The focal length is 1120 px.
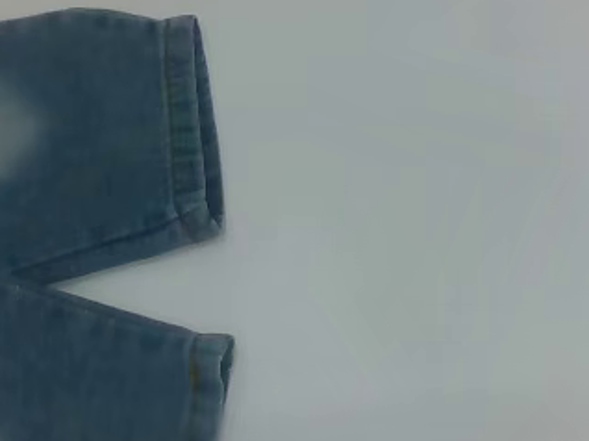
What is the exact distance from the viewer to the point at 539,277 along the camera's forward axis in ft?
1.750

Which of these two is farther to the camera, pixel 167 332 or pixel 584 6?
pixel 584 6

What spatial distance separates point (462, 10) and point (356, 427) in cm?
29.2

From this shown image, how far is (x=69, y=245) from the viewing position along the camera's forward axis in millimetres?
565

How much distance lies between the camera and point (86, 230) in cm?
57.0

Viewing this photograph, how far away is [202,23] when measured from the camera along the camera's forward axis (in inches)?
26.95

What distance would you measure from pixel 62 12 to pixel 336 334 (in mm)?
292

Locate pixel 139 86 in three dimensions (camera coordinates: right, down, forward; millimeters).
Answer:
(-87, -76, 638)

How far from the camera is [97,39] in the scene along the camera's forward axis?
66.8 cm

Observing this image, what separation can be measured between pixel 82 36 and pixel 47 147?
3.59 inches

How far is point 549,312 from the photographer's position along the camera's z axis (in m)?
0.520

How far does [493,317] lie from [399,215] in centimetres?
7.7

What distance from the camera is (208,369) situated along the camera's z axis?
1.667ft

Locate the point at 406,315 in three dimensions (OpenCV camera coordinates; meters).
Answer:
(0.052, 0.045, 0.524)

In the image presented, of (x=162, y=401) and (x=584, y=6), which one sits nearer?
(x=162, y=401)

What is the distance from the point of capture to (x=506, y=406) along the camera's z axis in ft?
1.601

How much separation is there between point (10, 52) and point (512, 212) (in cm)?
30.7

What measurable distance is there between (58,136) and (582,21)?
0.304 m

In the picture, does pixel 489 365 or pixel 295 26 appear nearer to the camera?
pixel 489 365

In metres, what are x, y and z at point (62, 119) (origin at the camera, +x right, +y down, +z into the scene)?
(-0.128, -0.055, 0.624)

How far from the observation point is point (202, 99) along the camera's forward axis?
0.634 metres
